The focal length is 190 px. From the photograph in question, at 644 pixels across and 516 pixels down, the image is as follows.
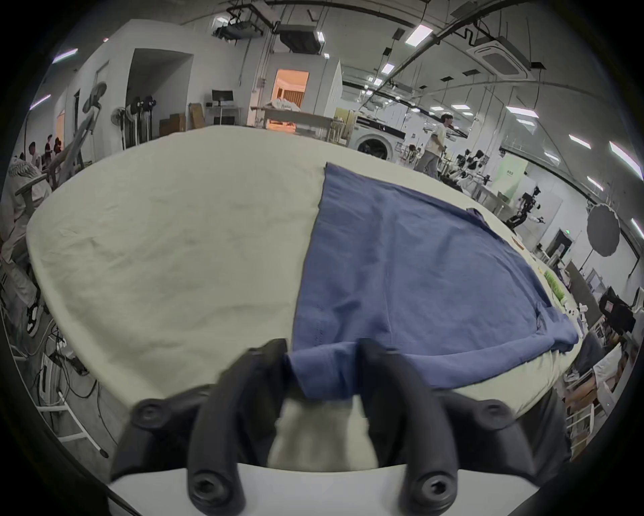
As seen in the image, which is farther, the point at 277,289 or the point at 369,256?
the point at 369,256

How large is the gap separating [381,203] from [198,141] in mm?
641

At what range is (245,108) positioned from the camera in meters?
4.592

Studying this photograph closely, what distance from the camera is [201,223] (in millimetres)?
187

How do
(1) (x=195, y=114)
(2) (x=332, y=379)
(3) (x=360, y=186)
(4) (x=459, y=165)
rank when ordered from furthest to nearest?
(4) (x=459, y=165), (1) (x=195, y=114), (3) (x=360, y=186), (2) (x=332, y=379)

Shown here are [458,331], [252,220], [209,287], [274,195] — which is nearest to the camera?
[209,287]

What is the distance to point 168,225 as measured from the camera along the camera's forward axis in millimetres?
170

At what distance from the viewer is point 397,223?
30.0 cm

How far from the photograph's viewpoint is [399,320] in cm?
16.2

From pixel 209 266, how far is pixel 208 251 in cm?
2.0

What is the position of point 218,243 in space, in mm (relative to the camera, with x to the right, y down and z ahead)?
(-104, -15, 173)

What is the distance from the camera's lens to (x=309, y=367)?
0.311 ft

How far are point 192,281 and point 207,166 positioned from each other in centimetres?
30.8

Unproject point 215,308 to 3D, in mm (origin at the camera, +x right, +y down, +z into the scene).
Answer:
(-81, 37, 126)

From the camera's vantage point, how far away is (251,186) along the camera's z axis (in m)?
0.281

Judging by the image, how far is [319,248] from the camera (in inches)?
8.06

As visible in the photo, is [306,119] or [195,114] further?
[195,114]

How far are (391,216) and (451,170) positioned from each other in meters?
6.607

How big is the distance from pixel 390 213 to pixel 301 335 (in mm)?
268

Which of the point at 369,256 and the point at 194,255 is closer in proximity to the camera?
the point at 194,255

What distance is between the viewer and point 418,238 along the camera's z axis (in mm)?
283

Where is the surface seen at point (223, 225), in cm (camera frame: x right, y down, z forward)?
(-11.1, -3.6, 19.4)

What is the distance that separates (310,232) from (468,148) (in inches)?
319.92
